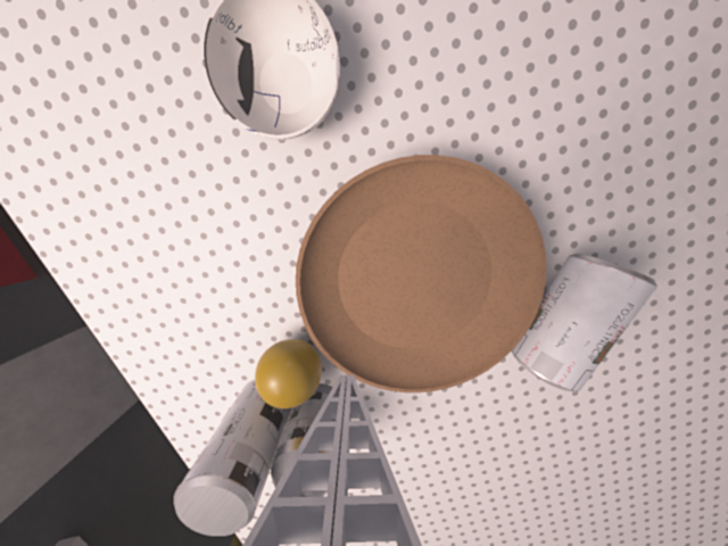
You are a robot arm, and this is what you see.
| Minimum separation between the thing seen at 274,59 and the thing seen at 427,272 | 0.049 m |
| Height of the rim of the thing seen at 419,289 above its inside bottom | 0.026 m |
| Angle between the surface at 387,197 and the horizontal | 28 degrees |
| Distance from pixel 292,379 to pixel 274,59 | 0.285 m |
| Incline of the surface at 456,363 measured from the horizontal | 36 degrees |
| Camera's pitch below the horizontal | 74 degrees |
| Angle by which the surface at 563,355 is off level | 33 degrees |
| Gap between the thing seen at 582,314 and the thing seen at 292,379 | 0.204 m |
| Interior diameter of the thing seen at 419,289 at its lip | 0.231 m |
